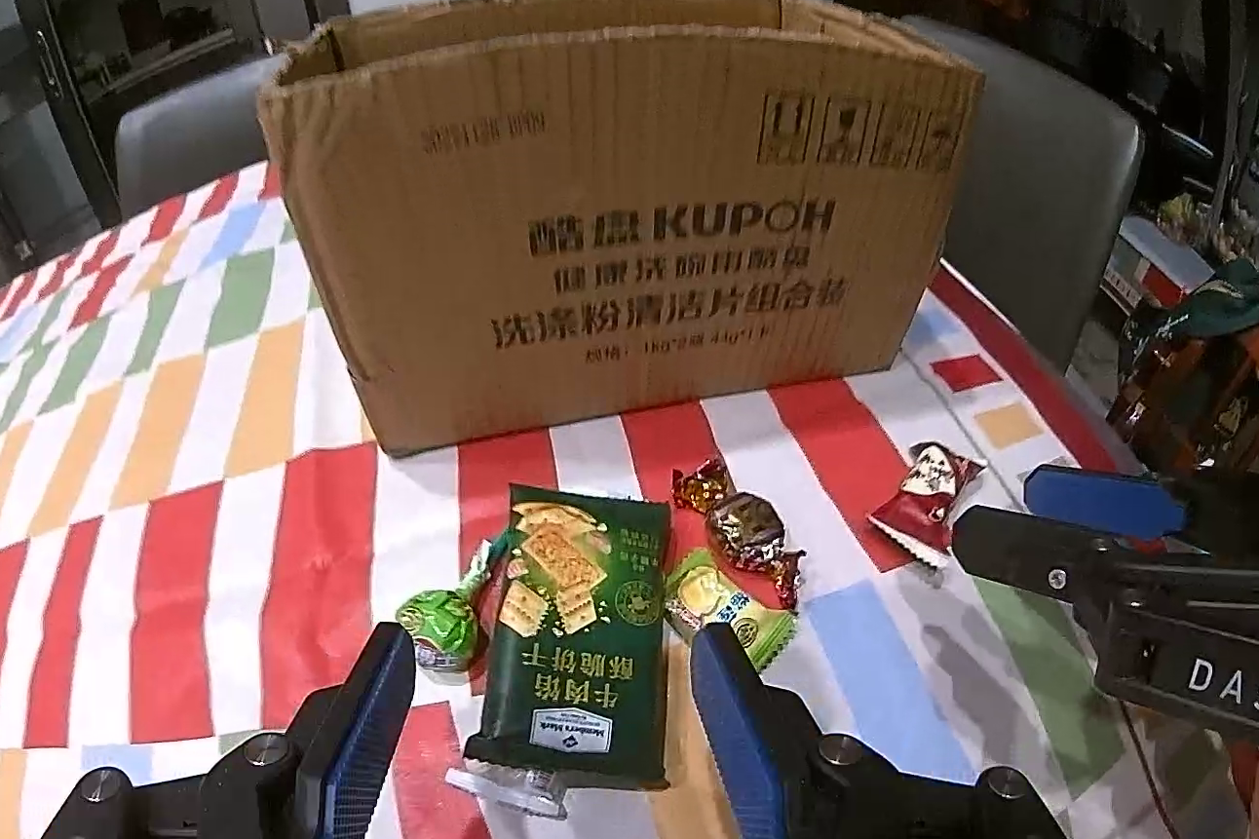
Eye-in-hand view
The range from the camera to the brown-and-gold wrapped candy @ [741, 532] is 18.4 cm.
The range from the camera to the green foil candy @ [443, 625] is 16.8 cm.
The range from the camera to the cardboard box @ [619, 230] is 16.7 cm.
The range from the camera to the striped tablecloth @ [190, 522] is 22.3 cm.
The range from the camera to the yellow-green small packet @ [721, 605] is 17.0 cm.
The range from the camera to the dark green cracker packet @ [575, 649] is 15.3 cm.
